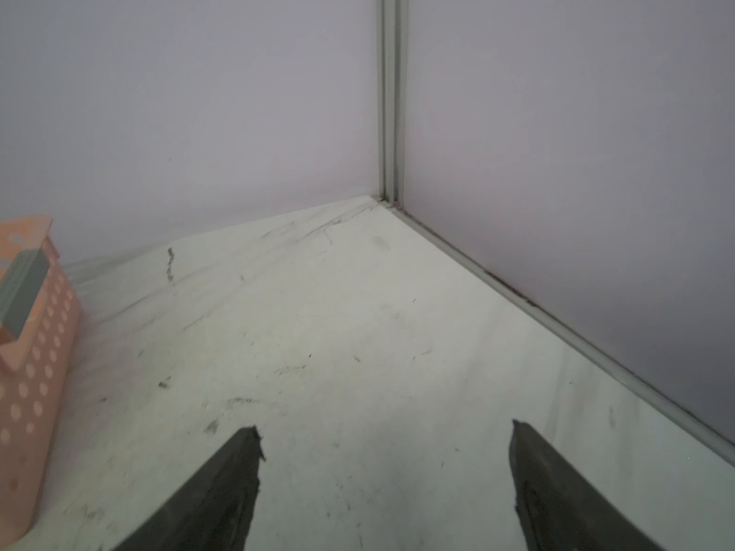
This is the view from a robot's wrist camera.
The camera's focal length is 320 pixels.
Prompt: Determine how far the end effector tips are from the empty pink basket at (9, 330).
Response: 19.6 cm

